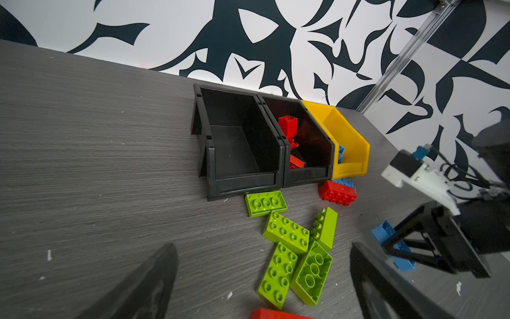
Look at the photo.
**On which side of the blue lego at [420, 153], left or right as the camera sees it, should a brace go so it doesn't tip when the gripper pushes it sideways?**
right

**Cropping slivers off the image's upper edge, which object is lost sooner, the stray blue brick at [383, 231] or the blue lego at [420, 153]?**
the blue lego

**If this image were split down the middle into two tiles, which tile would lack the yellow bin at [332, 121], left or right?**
left

